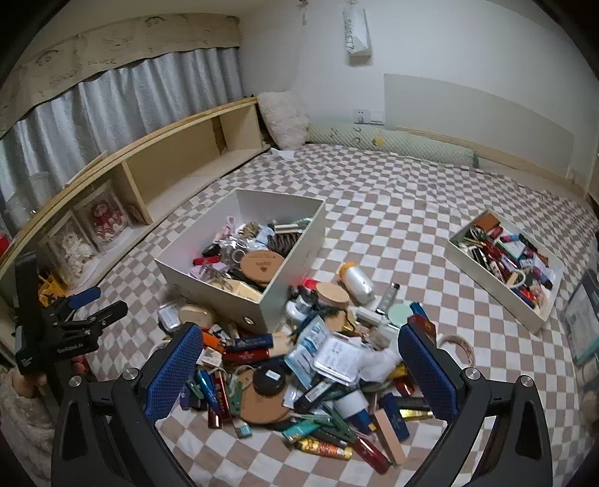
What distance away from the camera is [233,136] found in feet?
3.59

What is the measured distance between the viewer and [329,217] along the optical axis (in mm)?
654

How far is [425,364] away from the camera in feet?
0.25

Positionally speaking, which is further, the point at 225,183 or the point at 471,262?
the point at 225,183

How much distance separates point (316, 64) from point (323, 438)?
147.7 cm

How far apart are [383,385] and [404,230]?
40.8 centimetres

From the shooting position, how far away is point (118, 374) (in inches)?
12.21

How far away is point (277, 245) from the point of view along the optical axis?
1.702 feet

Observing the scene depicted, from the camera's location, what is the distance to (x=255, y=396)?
29.1 centimetres

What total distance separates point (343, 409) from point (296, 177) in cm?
78.7

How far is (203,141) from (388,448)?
133.4cm

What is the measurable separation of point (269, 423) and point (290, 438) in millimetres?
40

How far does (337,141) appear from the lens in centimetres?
107.4

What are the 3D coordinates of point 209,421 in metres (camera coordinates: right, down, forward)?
(-0.142, 0.253, 0.271)

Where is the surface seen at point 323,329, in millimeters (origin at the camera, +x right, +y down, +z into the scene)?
(34, 110, 345)

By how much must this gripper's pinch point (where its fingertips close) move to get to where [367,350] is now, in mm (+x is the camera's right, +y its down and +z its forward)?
(88, 88, 155)

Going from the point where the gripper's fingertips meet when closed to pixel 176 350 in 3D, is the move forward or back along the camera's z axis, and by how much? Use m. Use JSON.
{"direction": "back", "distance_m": 0.049}

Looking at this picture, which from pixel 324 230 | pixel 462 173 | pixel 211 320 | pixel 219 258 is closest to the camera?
pixel 211 320

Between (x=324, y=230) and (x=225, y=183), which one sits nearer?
(x=324, y=230)

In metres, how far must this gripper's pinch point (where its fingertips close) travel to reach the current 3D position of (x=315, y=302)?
0.25

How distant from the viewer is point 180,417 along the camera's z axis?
0.889 feet

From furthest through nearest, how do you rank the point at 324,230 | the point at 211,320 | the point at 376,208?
the point at 376,208 → the point at 324,230 → the point at 211,320

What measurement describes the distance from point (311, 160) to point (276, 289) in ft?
2.55

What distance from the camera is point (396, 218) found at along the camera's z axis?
23.91 inches

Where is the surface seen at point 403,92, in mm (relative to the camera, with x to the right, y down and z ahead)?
(510, -829, 859)

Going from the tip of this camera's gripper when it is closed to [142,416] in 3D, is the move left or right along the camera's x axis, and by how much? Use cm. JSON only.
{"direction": "left", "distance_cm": 4.9}

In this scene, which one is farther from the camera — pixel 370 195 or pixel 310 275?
pixel 370 195
